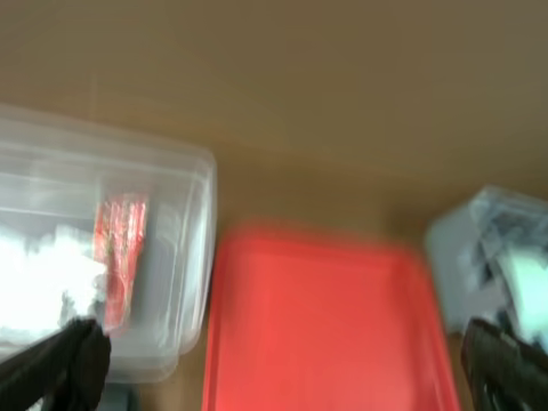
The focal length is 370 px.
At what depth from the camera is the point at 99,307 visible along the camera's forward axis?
1.193 ft

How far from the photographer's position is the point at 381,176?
0.594m

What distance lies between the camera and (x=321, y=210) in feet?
1.702

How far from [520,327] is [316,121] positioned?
37.0 centimetres

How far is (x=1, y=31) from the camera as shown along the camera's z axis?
437 millimetres

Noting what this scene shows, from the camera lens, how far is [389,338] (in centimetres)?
45.0

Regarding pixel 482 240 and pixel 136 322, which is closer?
pixel 136 322

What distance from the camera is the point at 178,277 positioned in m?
0.408

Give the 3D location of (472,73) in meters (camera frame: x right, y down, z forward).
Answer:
(0.261, -0.174, 0.477)

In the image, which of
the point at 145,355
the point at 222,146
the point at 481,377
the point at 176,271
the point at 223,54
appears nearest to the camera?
the point at 481,377

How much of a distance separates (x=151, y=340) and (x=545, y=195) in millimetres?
768

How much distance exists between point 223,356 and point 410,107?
0.415 m

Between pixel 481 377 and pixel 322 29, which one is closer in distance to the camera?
pixel 481 377

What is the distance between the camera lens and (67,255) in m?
0.378

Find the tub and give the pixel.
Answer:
[188,228]

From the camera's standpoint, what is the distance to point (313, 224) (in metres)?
0.503

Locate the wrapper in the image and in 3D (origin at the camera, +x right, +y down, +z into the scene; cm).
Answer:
[121, 257], at (-15.7, 5.4, 38.6)

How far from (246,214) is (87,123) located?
226 mm

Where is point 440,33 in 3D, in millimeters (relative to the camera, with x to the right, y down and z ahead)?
(197, -203, 430)
